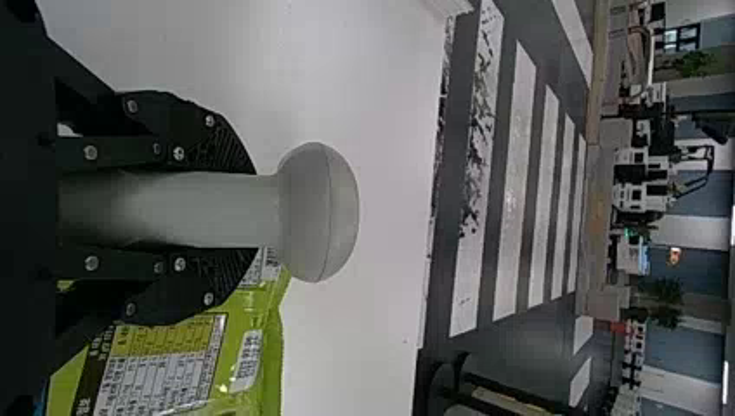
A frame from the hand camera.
> delta depth point (590, 392) vs point (475, 205)?
Approximately 16 ft
> distance camera point (484, 236)
Approximately 9 ft
> Is point (323, 19) in front of point (702, 45), as seen from the camera?
Yes
